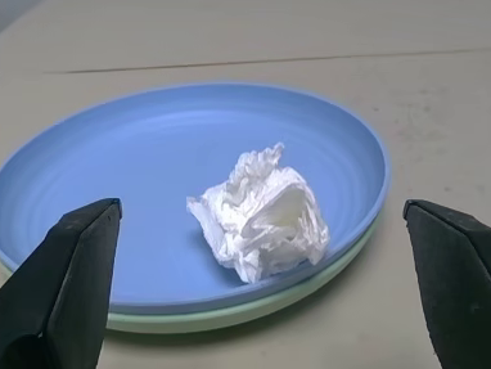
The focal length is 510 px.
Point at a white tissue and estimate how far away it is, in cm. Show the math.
Location: (260, 217)
Opposite edges: (211, 247), (312, 190)
Size in the image = √((312 - 211)² + (247 - 190)²) = 116 px
Actual size ≈ 4.4 cm
Depth = focal length · actual size / size in the image = 510 · 4.4 / 116 = 19.3 cm
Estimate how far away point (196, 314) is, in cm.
18.2
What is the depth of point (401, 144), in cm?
31.4
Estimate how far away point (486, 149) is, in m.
0.30
